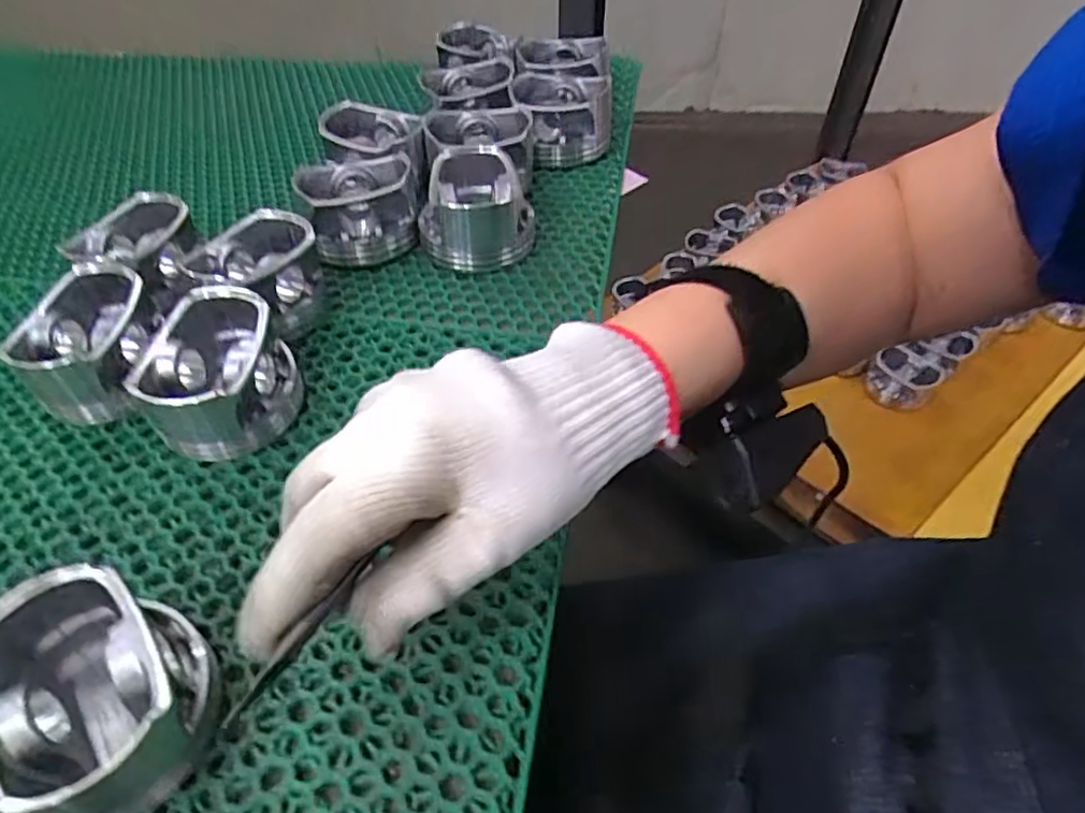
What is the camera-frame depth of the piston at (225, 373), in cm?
34.2
